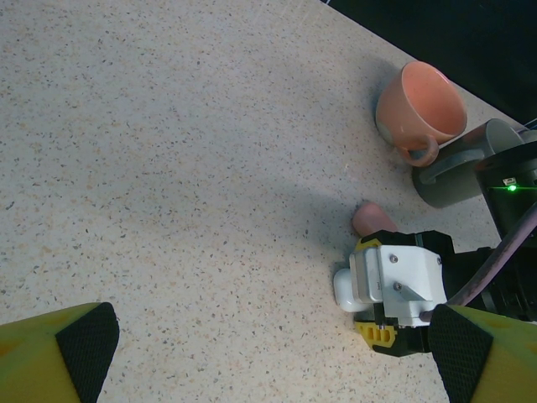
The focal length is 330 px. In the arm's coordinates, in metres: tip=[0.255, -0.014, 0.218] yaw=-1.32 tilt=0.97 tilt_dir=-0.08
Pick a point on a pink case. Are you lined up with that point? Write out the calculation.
Pink case: pixel (372, 220)
Going straight down, the gripper lands at: (163, 336)
Gap right in the image ≈ 0.216 m
Gap up in the image ≈ 0.130 m
Image right, in the arm's axes = (cos(yaw), sin(yaw)) = (cos(-1.32), sin(-1.32)) = (0.248, -0.969)
Image up, in the arm's axes = (-sin(yaw), cos(yaw)) = (0.969, 0.248)
Move = gap right × image right + gap up × image up = 0.216 × (0.248, -0.969) + 0.130 × (0.969, 0.248) = (0.180, -0.177) m
Target = tip + move = (0.255, -0.014) + (0.180, -0.177) = (0.435, -0.191) m
Length of the move = √(0.180² + (-0.177)²) = 0.252 m
Lined up (within 0.02 m)? 0.252 ≥ 0.02, so no
